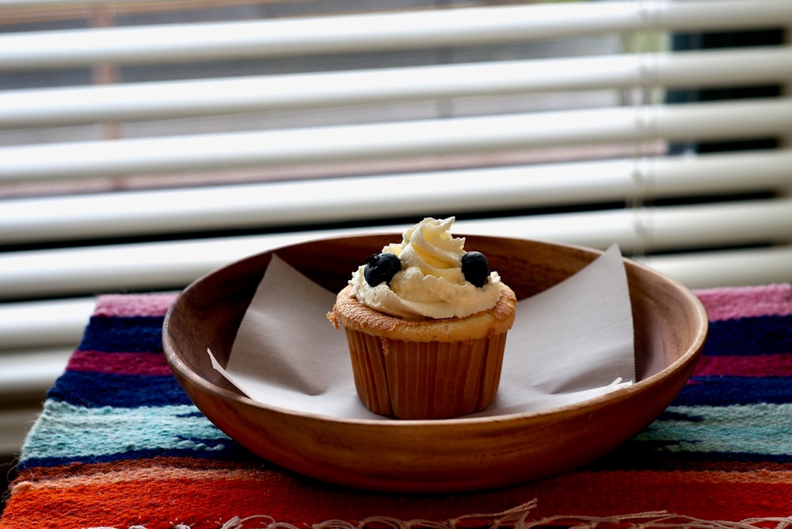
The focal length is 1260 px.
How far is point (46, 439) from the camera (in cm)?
54.6
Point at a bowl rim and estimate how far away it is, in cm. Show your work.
Pixel: (451, 421)
Endpoints: (166, 358), (701, 346)
Size in the image = √((701 - 166)² + (358 - 346)²) = 535 px
Physical size ≈ 20.2 cm
Distance from the camera = focal length · physical size / size in the image = 1260 · 20.2 / 535 = 47.6 cm
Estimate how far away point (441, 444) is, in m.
0.450
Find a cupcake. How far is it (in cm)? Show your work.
Pixel: (425, 325)
Endpoints: (425, 417), (427, 219)
Size in the image = √((427 - 425)² + (417 - 219)²) = 198 px
Physical size ≈ 8.6 cm
Distance from the camera = focal length · physical size / size in the image = 1260 · 8.6 / 198 = 54.7 cm
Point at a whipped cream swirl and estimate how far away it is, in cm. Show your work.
Pixel: (428, 277)
Endpoints: (349, 281), (498, 275)
Size in the image = √((498 - 349)² + (281 - 275)²) = 149 px
Physical size ≈ 6.5 cm
Distance from the camera = focal length · physical size / size in the image = 1260 · 6.5 / 149 = 55.0 cm
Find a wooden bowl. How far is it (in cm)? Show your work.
Pixel: (432, 439)
Endpoints: (179, 380), (686, 380)
Size in the image = 686 - 179 = 507 px
Physical size ≈ 19.2 cm
Distance from the camera = focal length · physical size / size in the image = 1260 · 19.2 / 507 = 47.7 cm
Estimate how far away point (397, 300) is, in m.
0.541
